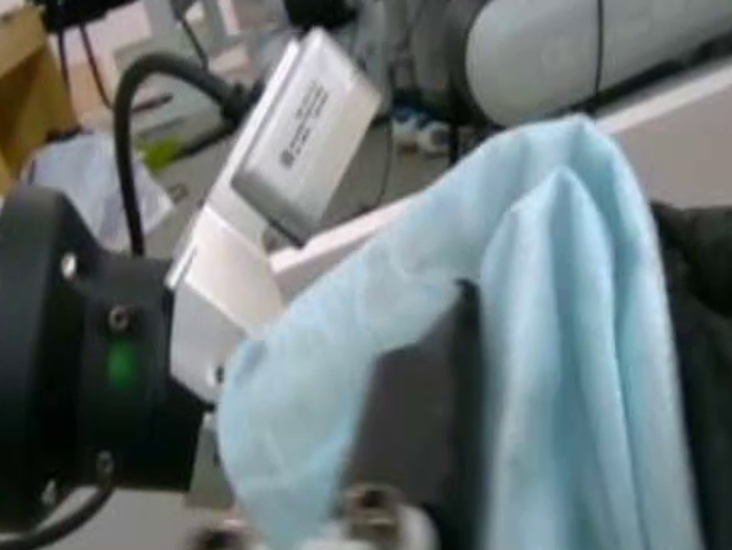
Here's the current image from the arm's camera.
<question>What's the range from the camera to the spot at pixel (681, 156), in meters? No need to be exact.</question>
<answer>around 0.55 m</answer>
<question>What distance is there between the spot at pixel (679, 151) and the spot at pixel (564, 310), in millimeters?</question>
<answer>around 481 mm</answer>
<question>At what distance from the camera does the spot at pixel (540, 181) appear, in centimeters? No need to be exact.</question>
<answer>around 12 cm</answer>
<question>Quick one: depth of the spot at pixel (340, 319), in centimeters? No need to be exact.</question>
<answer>around 13 cm</answer>
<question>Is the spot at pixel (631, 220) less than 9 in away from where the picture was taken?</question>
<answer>yep</answer>
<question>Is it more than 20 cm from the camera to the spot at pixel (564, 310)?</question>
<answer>nope</answer>
